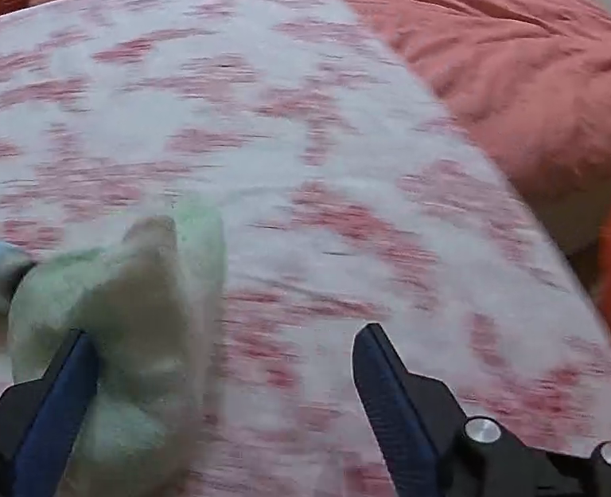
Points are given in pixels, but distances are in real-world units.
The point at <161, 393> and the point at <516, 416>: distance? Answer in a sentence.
They're about 10.9 cm apart.
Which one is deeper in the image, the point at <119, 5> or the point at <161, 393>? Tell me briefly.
The point at <119, 5>, by depth.
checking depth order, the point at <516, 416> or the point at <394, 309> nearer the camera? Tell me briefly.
The point at <516, 416>, it seems.
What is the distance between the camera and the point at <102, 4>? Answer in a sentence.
That's 30.1 cm.
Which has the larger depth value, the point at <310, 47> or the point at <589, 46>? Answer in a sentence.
It's the point at <589, 46>.
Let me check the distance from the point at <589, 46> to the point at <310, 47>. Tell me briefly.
~90.5 cm
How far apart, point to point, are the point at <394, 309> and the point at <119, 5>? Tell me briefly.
roughly 28.2 cm
